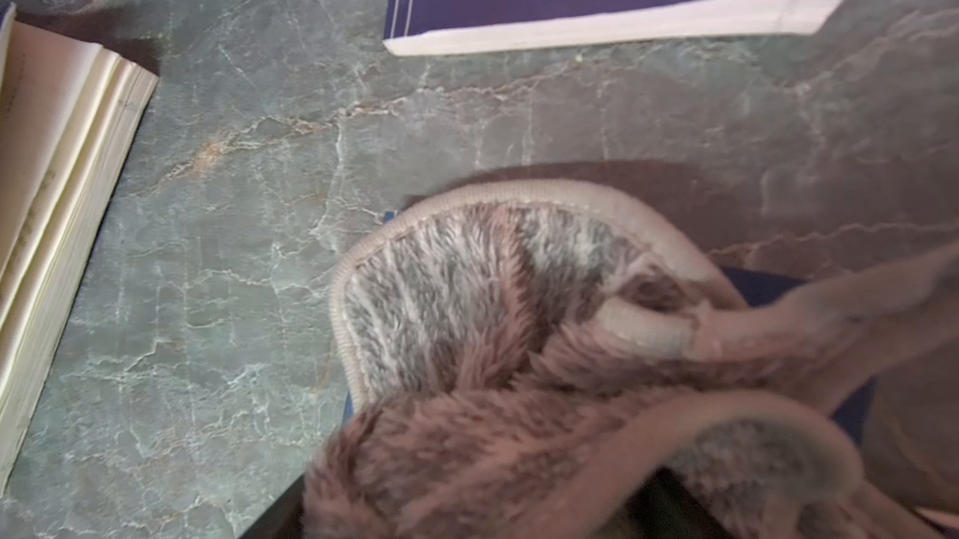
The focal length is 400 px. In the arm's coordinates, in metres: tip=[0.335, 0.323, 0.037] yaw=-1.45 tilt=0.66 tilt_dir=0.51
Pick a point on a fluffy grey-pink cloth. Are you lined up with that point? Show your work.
Fluffy grey-pink cloth: at (474, 304)
Going straight down, the gripper lands at: (508, 463)
Gap right in the image ≈ -0.007 m
Gap up in the image ≈ 0.045 m
Image right, in the arm's axes = (cos(yaw), sin(yaw)) = (cos(-1.45), sin(-1.45)) = (0.121, -0.993)
Image up, in the arm's axes = (-sin(yaw), cos(yaw)) = (0.993, 0.121)
Move = gap right × image right + gap up × image up = -0.007 × (0.121, -0.993) + 0.045 × (0.993, 0.121) = (0.044, 0.012) m
New position = tip + move = (0.335, 0.323) + (0.044, 0.012) = (0.379, 0.335) m
Length of the move = √(0.044² + 0.012²) = 0.046 m
Lined up (within 0.02 m)? 0.046 ≥ 0.02, so no
